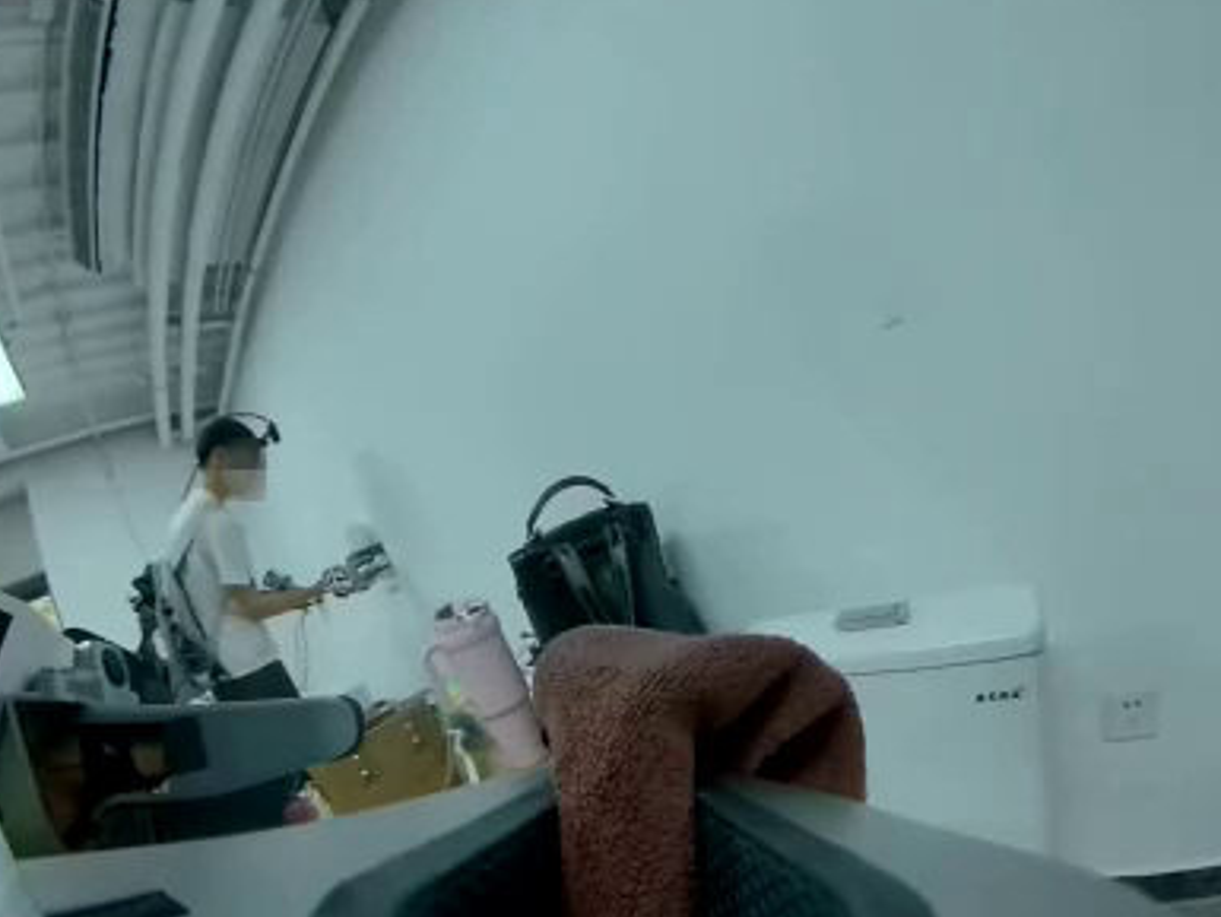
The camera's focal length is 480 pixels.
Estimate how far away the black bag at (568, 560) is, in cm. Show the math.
Actual size ≈ 23.4 cm
Endpoints: (511, 565), (663, 553)
Apparent size = √((663 - 511)² + (565 - 553)²) = 152 px
Depth = focal length × actual size / apparent size = 480 × 23.4 / 152 = 73.9 cm
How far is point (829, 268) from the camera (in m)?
0.57
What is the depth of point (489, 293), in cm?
96.2
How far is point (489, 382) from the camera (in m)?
1.03
